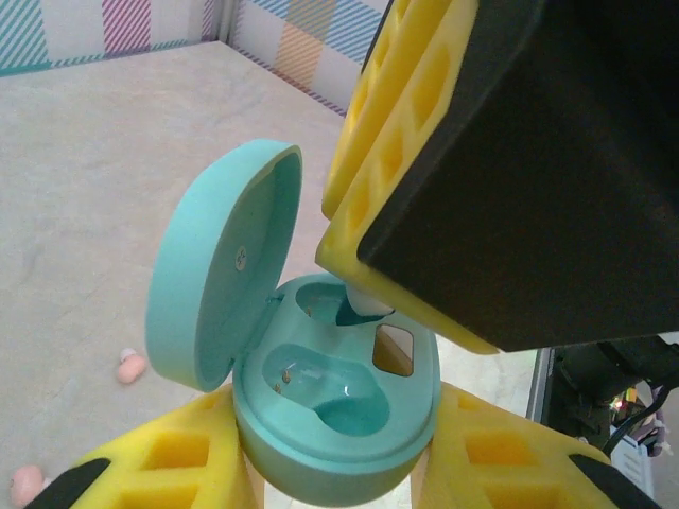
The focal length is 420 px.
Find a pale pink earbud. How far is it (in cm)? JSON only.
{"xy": [133, 365], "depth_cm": 30.7}
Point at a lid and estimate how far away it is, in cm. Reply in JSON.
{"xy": [198, 317], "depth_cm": 5.8}
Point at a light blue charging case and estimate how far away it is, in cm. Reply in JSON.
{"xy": [312, 407], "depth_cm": 7.6}
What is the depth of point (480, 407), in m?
0.08
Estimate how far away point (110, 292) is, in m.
0.35
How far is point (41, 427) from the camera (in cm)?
27.0
